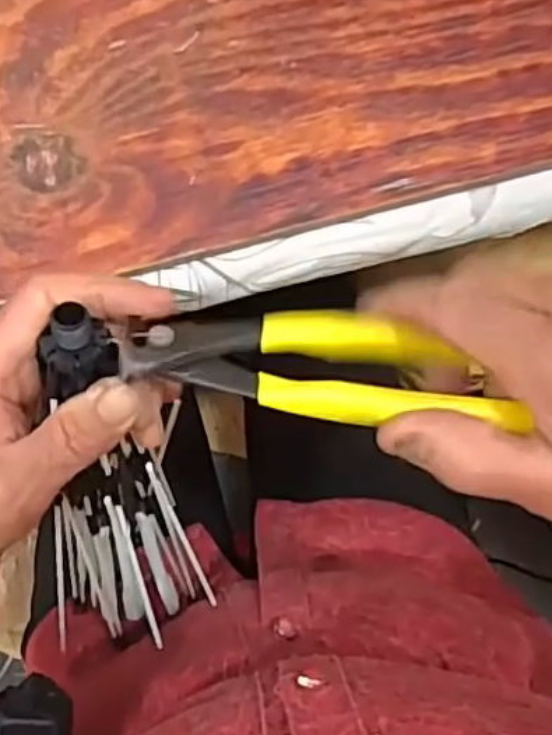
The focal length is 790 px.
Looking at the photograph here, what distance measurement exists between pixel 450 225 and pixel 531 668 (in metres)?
0.265

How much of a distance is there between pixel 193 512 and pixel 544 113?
1.282ft

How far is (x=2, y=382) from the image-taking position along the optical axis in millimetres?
272

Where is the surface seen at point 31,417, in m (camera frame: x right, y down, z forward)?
(-0.093, 0.019, 0.290)

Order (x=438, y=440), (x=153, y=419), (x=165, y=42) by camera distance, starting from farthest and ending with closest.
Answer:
(x=165, y=42), (x=153, y=419), (x=438, y=440)

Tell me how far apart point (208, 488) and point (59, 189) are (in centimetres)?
33.7

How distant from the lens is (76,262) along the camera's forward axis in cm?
36.2

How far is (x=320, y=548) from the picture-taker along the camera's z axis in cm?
56.5

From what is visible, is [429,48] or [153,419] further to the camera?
[429,48]

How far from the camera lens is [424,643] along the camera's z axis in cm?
42.4

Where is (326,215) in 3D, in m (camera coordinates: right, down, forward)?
(0.022, -0.069, 0.373)

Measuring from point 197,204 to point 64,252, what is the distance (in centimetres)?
6.5

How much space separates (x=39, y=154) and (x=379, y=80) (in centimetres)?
16.0

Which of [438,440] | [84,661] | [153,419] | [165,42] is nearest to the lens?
[438,440]

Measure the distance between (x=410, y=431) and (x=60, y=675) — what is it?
357mm

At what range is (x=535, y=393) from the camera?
0.251m

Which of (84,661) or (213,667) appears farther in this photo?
(84,661)

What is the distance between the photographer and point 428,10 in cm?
38.5

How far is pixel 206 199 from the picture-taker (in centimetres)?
36.9

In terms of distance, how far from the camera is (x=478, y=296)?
10.51 inches

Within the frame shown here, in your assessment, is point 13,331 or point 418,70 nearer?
point 13,331

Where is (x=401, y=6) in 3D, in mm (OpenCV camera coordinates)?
(56, -165, 384)

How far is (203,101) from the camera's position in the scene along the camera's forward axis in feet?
1.224
